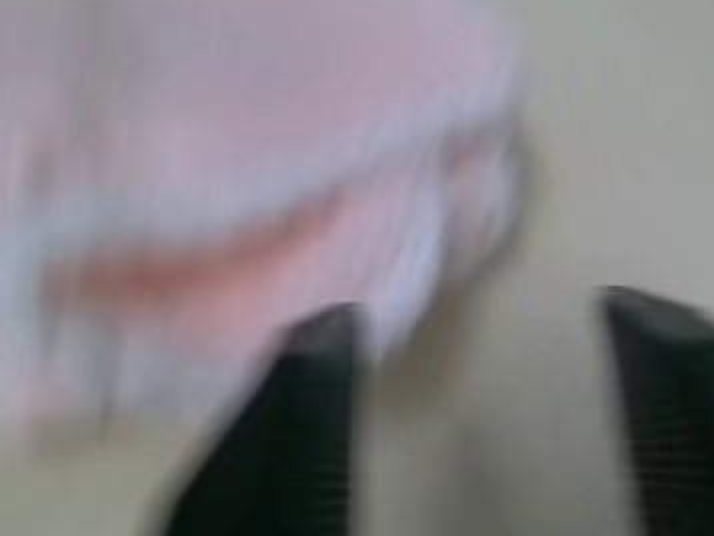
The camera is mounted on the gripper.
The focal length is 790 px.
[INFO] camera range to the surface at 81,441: 0.144 meters
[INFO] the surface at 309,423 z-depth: 0.072 meters
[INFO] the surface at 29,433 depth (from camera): 0.146 meters
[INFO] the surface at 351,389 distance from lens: 0.080 meters
